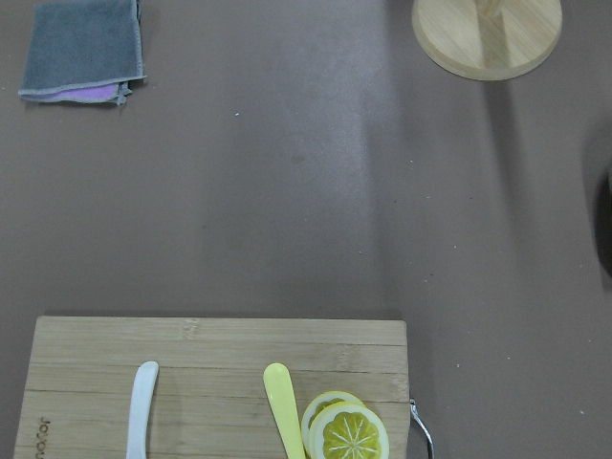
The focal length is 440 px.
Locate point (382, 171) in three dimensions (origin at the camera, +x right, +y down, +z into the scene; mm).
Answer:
(73, -54, 424)

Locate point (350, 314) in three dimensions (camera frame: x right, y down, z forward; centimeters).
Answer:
(3.8, 7.6, 39.1)

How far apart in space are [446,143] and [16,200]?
0.433 metres

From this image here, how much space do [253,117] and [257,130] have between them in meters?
0.016

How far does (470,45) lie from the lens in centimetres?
43.9

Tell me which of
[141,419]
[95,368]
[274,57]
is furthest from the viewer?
[274,57]

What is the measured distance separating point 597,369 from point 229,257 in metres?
0.328

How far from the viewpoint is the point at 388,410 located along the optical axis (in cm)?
35.2

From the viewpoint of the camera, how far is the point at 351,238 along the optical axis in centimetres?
40.9

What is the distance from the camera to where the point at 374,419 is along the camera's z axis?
1.105 ft

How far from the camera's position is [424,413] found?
1.198ft

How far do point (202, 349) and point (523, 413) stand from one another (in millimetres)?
270

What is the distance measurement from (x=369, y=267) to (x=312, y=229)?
6.4cm

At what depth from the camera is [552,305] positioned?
1.245 feet

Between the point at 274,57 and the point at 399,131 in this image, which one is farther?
the point at 274,57

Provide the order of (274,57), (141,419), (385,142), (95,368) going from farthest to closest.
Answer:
(274,57) → (385,142) → (95,368) → (141,419)

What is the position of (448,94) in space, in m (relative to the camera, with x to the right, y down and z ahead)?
(0.141, -0.133, 0.440)

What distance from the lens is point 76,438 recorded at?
1.204ft

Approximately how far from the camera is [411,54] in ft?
1.493

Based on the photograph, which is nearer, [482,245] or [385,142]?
[482,245]

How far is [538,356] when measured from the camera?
1.213ft

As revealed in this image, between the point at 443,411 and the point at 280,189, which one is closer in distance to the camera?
the point at 443,411

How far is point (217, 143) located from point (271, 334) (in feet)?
0.650
